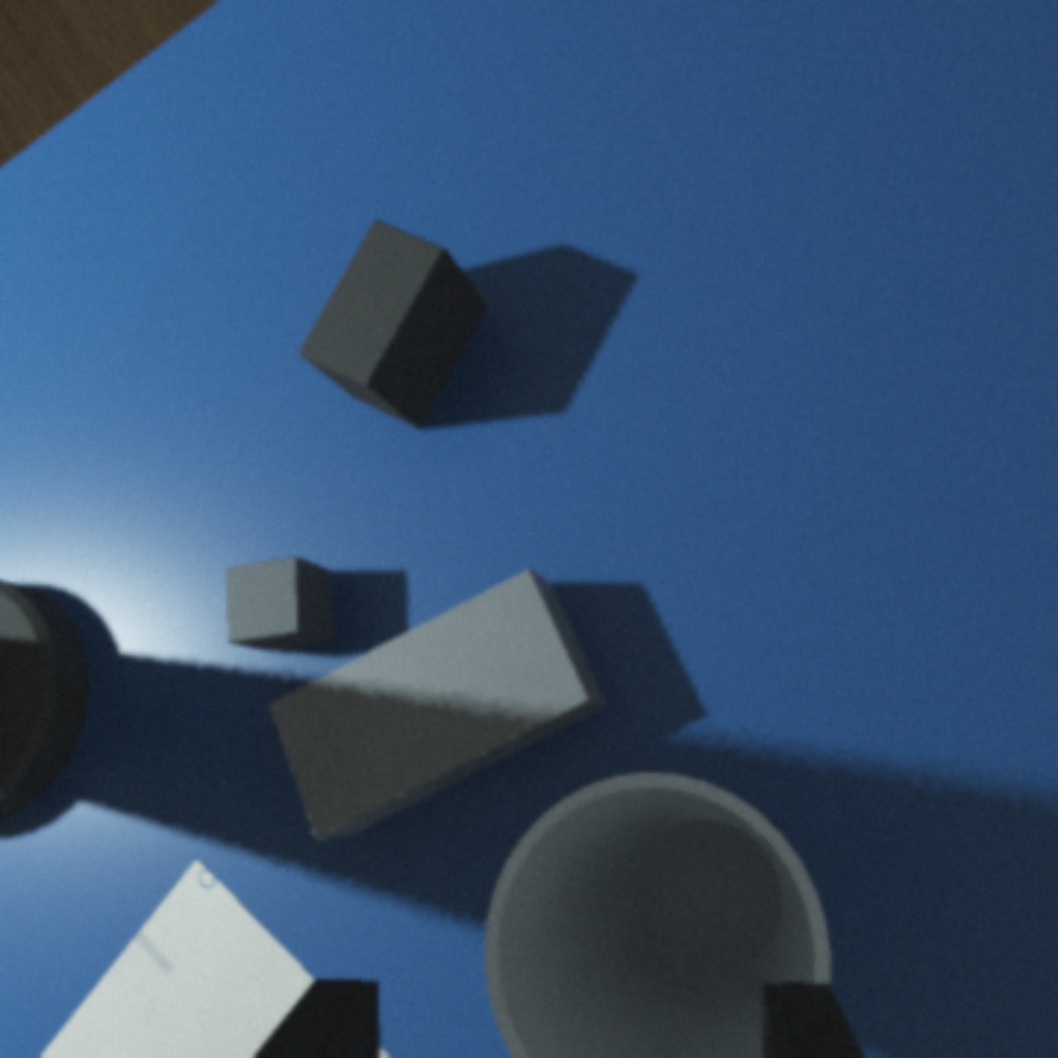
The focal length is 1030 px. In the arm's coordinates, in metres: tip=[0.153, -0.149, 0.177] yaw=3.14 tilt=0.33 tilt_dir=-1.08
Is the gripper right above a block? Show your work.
Block: at (436, 706)
Where the gripper would land: (724, 883)
Gap right in the picture ~ -0.087 m
Gap up in the picture ~ 0.053 m
Picture right, in the arm's axes = (cos(yaw), sin(yaw)) = (cos(3.14), sin(3.14)) = (-1.000, 0.002)
Picture up, in the arm's axes = (-sin(yaw), cos(yaw)) = (-0.002, -1.000)
Move = gap right * picture right + gap up * picture up = -0.087 * (-1.000, 0.002) + 0.053 * (-0.002, -1.000) = (0.087, -0.053) m
Goal = tip + move = (0.153, -0.149) + (0.087, -0.053) = (0.240, -0.202) m
Length of the move = sqrt(0.087**2 + (-0.053)**2) = 0.102 m
Lined up (within 0.02 m)? 0.102 >= 0.02, so no
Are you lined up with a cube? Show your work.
Cube: at (280, 603)
Where the gripper would land: (724, 883)
Gap right in the picture ~ -0.142 m
Gap up in the picture ~ 0.087 m
Picture right, in the arm's axes = (cos(yaw), sin(yaw)) = (cos(3.14), sin(3.14)) = (-1.000, 0.002)
Picture up, in the arm's axes = (-sin(yaw), cos(yaw)) = (-0.002, -1.000)
Move = gap right * picture right + gap up * picture up = -0.142 * (-1.000, 0.002) + 0.087 * (-0.002, -1.000) = (0.142, -0.087) m
Goal = tip + move = (0.153, -0.149) + (0.142, -0.087) = (0.295, -0.236) m
Length of the move = sqrt(0.142**2 + (-0.087)**2) = 0.167 m
Lined up (within 0.02 m)? 0.167 >= 0.02, so no
